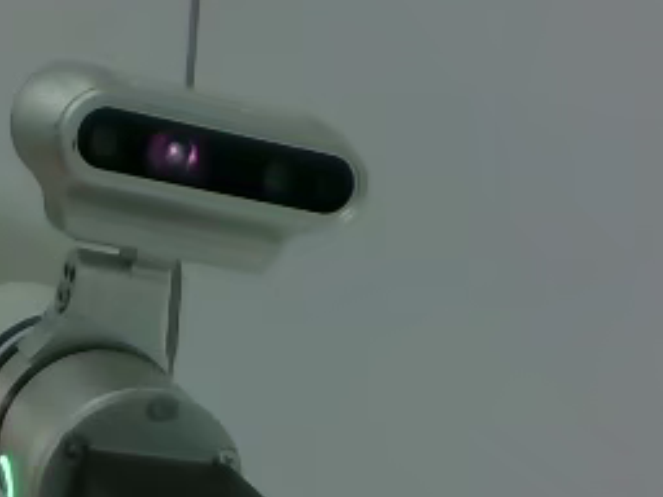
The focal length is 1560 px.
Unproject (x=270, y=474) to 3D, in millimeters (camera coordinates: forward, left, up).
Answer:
(798, 30, -116)

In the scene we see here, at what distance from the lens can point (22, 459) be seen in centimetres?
41.1

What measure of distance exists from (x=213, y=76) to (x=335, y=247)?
103 millimetres

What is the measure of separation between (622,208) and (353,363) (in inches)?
6.00

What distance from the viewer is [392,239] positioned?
791mm

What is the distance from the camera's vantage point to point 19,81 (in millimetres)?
749

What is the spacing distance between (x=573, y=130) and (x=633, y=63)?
0.138 ft

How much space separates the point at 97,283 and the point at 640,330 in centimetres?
43.2

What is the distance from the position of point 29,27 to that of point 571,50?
0.261m

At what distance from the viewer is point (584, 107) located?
31.35 inches

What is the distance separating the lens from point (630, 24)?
2.609 feet

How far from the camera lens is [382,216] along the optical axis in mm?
788

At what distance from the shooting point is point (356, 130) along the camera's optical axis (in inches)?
30.74

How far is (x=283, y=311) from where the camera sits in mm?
787

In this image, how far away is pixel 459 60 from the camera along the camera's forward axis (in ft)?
2.574

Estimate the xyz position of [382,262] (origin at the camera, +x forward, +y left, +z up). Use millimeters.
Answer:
(792, -25, -7)

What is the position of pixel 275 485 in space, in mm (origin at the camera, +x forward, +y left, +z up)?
(799, 28, -121)
